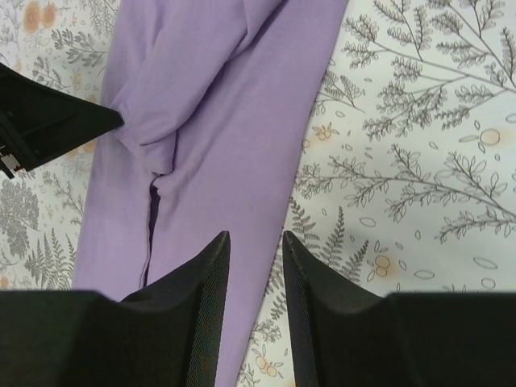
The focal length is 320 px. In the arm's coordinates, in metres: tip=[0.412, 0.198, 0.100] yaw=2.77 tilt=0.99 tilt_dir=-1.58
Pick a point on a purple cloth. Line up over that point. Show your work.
Purple cloth: at (212, 85)
Going straight down, the gripper lands at: (315, 226)
Error right in the image ≈ -0.083 m
Error up in the image ≈ 0.114 m
Image right, in the arm's axes = (cos(yaw), sin(yaw)) = (cos(2.77), sin(2.77)) = (-0.932, 0.363)
Image up, in the arm's axes = (-sin(yaw), cos(yaw)) = (-0.363, -0.932)
Move = error right × image right + error up × image up = -0.083 × (-0.932, 0.363) + 0.114 × (-0.363, -0.932) = (0.036, -0.136) m
Goal = tip + move = (0.412, 0.198) + (0.036, -0.136) = (0.448, 0.062) m
Length of the move = √(0.036² + (-0.136)²) = 0.141 m
Lined up before the move (within 0.02 m)? 0.141 ≥ 0.02, so no
